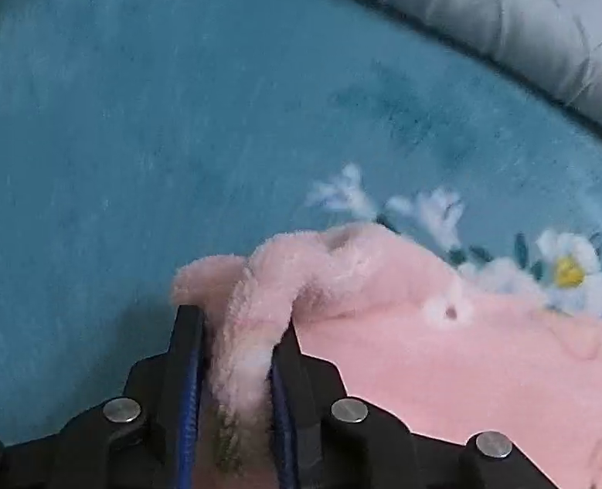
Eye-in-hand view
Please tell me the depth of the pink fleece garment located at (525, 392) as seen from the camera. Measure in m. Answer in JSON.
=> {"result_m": 0.178}
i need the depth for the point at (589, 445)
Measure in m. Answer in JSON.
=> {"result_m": 0.187}
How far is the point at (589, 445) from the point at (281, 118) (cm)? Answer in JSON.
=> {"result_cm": 22.5}
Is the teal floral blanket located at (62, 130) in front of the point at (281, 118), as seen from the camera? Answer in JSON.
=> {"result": true}
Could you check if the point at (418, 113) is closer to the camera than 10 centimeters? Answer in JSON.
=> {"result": false}
